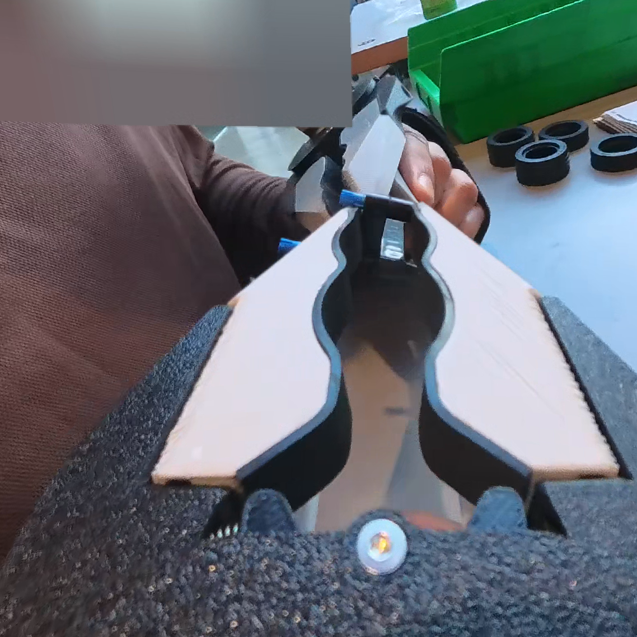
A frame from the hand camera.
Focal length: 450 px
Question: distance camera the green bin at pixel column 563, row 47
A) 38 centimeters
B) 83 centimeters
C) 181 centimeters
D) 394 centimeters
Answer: A) 38 centimeters

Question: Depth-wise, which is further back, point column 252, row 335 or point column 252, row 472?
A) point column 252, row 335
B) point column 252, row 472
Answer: A) point column 252, row 335

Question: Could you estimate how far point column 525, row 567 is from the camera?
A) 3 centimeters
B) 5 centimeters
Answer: B) 5 centimeters

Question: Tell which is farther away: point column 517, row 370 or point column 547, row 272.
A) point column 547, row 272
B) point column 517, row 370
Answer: A) point column 547, row 272

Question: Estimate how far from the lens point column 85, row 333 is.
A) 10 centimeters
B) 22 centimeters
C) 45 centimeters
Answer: B) 22 centimeters

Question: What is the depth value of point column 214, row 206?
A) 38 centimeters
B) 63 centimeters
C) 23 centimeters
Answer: A) 38 centimeters

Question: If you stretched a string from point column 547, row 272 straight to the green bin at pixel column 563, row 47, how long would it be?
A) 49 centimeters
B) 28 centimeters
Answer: B) 28 centimeters

